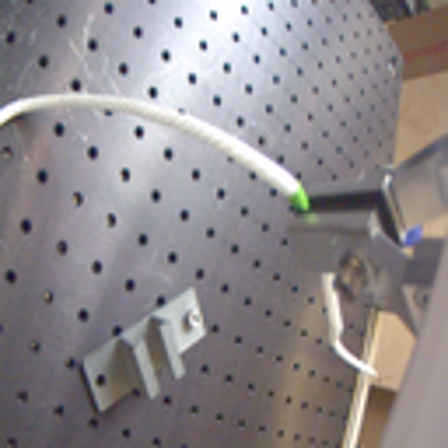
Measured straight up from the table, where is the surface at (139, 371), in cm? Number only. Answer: 2.5
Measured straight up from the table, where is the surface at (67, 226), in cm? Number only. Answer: 0.0
